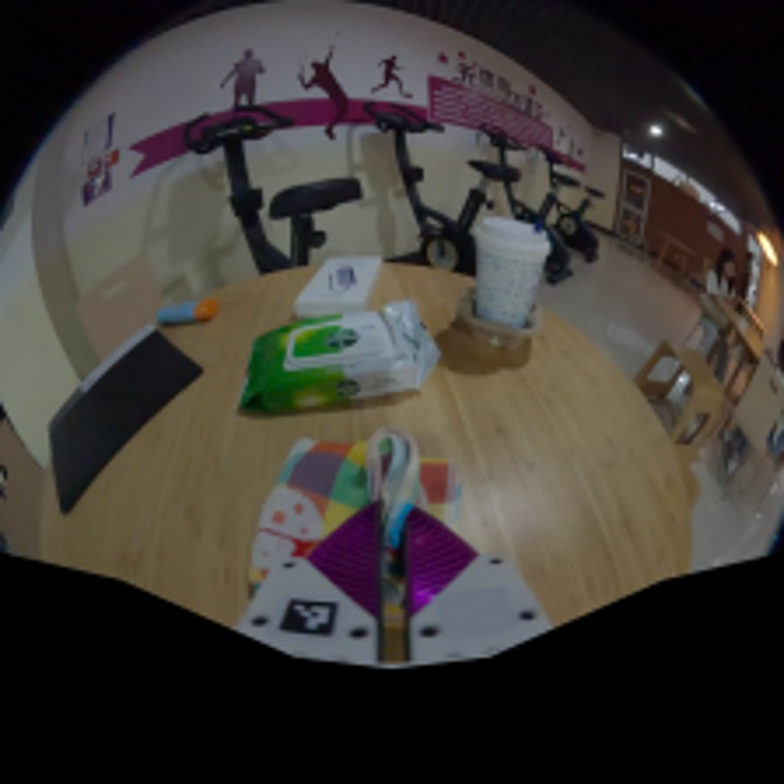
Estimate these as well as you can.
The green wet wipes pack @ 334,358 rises 0.046 m from the table.
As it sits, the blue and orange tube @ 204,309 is 0.027 m tall.
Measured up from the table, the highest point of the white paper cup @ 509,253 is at 0.153 m.
